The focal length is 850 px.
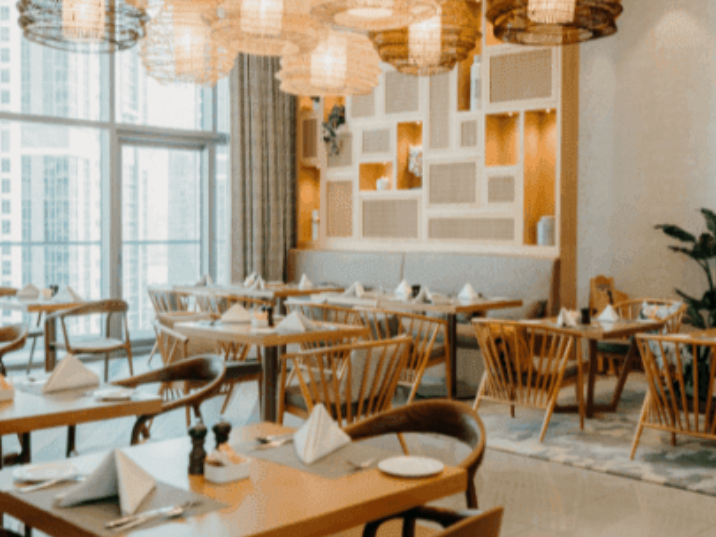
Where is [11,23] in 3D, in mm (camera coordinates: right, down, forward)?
(-3360, -2383, 8444)

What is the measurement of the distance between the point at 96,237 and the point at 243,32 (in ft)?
19.5

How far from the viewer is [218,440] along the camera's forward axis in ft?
7.52

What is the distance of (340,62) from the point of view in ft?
14.6

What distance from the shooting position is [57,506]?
1.98 metres

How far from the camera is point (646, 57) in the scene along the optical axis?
823 centimetres

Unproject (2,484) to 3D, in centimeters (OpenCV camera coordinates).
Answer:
(-87, 53, 216)

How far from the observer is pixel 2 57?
844cm

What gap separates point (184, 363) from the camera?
393 cm

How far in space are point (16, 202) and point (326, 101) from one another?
358 centimetres

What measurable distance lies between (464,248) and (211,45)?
15.9 ft

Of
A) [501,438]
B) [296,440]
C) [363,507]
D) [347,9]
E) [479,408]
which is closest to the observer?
[363,507]

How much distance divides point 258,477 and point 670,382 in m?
3.29

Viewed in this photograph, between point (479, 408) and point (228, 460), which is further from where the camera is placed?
point (479, 408)

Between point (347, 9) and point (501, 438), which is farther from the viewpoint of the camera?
point (501, 438)

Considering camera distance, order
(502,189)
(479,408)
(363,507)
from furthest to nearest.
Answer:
(502,189) → (479,408) → (363,507)

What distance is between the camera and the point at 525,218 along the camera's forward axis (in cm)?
839

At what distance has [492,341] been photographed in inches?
221

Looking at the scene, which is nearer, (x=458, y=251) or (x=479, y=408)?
(x=479, y=408)

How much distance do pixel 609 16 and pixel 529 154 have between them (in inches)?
201

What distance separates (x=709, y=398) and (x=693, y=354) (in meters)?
0.27

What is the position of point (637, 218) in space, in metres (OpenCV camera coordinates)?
(2.77, -0.50, 8.35)

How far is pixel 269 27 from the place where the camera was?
3924 millimetres
